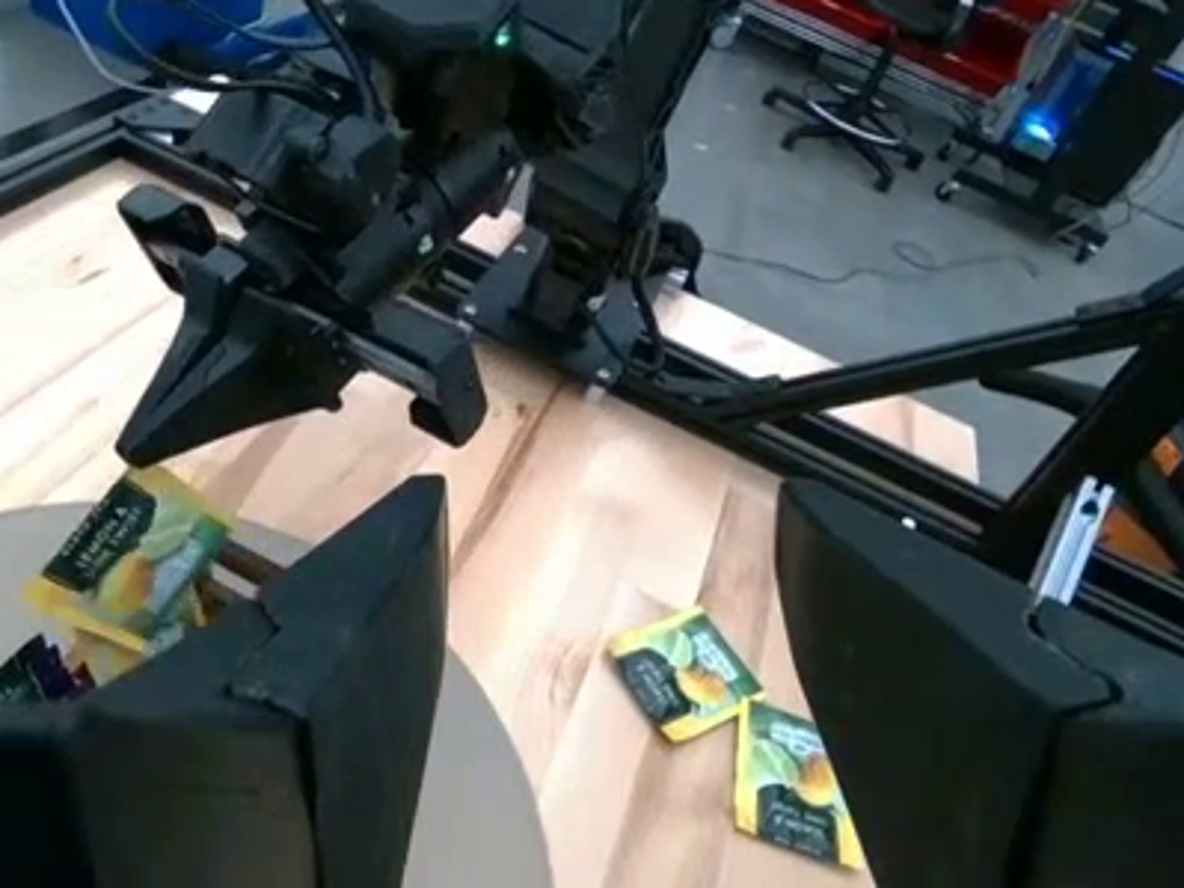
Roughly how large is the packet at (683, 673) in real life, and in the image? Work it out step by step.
Physical size ≈ 6.3 cm
Edges: (648, 625), (719, 721)
Size in the image = sqrt((719 - 648)^2 + (721 - 625)^2) = 119 px
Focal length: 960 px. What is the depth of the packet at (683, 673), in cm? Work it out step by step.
Distance = focal length * physical size / size in the image = 960 * 6.3 / 119 = 50.8 cm
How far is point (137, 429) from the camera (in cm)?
35.0
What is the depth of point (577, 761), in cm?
47.4
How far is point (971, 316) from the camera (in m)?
3.070
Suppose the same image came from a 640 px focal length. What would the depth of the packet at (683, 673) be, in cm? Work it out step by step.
Distance = focal length * physical size / size in the image = 640 * 6.3 / 119 = 33.9 cm
